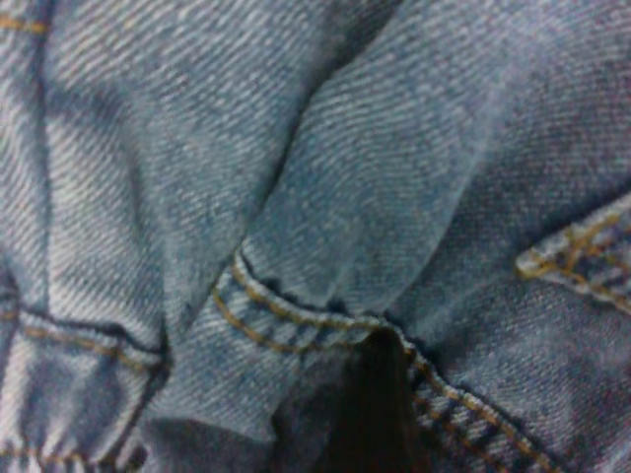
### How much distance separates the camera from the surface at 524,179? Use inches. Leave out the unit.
3.7

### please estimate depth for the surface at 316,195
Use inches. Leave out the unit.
3.4

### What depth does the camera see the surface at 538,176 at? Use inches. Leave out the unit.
3.7

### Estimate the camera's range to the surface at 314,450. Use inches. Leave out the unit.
3.3

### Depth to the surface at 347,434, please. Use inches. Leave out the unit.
3.4

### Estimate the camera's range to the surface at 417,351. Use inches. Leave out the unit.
3.9

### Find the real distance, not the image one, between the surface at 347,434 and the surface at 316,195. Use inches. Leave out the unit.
1.4

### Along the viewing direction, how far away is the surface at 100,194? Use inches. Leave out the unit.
3.5

